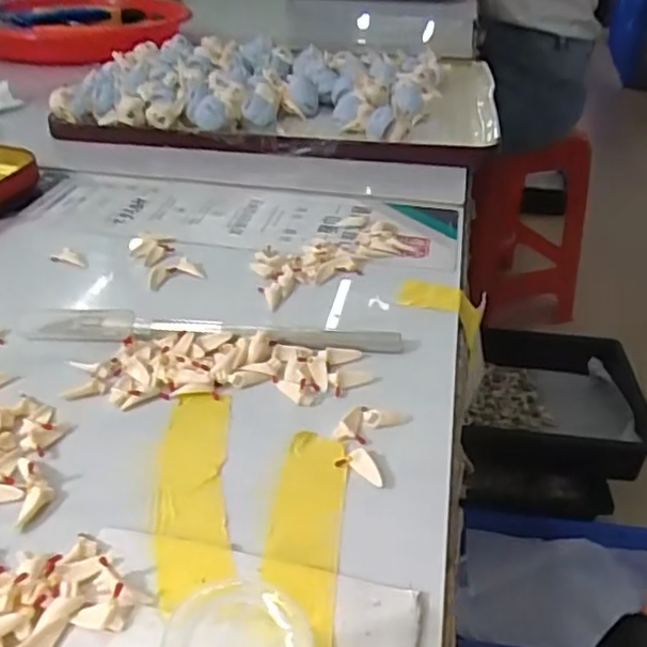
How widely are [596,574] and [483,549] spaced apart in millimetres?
173

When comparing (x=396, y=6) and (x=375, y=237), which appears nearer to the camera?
(x=375, y=237)

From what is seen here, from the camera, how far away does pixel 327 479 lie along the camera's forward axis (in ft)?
0.688

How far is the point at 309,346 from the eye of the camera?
26.2cm

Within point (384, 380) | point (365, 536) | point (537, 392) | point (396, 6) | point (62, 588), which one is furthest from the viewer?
point (537, 392)

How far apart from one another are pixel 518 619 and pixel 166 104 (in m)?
0.838

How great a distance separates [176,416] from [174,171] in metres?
0.259

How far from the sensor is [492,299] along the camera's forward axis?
5.410ft

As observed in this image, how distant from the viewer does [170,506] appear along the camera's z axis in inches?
7.77

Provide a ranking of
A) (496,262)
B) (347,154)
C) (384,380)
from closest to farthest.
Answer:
(384,380), (347,154), (496,262)

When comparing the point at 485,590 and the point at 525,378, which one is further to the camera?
the point at 525,378

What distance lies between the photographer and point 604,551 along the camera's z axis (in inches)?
42.00

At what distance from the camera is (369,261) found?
12.77 inches

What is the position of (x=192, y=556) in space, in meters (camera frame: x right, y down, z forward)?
(-0.035, 0.063, 0.182)

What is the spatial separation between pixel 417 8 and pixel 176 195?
0.659 metres

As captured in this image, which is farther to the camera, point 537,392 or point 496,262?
point 496,262

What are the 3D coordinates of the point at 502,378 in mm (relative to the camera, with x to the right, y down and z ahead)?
(340, 104, 1292)

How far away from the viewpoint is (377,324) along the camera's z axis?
28.1 centimetres

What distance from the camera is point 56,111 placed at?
45.2 centimetres

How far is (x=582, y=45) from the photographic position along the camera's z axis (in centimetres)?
128.8

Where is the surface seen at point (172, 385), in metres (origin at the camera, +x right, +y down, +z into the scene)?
(-0.054, 0.022, 0.242)

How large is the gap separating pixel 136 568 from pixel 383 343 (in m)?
0.125

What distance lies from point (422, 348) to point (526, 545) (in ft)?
2.990
